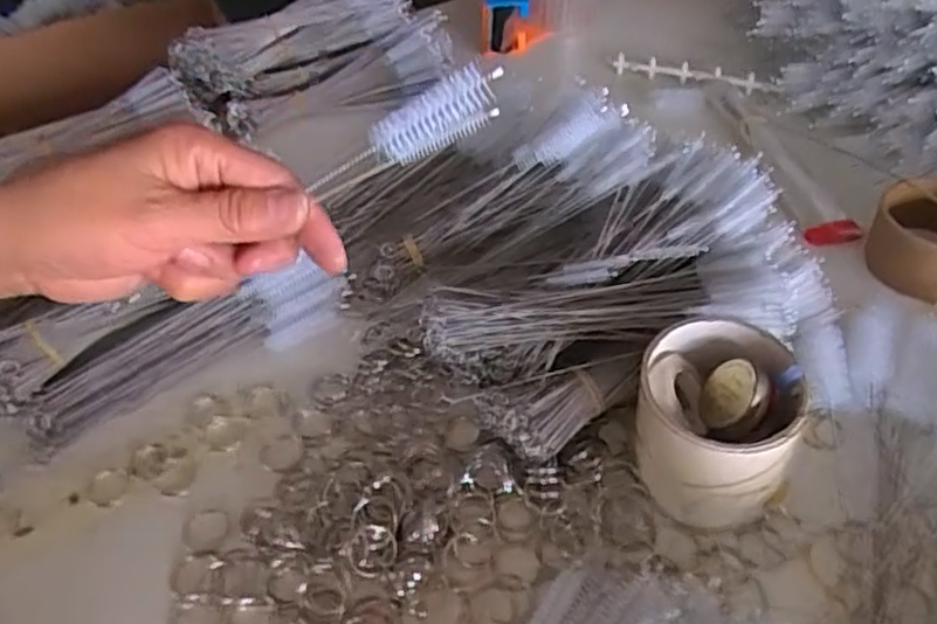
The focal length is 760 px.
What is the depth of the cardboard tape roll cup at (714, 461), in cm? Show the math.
Edge pixels: (721, 319), (721, 529)
Physical size ≈ 11.1 cm
Apparent size = 529 - 319 = 210 px
Distance = focal length · physical size / apparent size = 760 · 11.1 / 210 = 40.2 cm
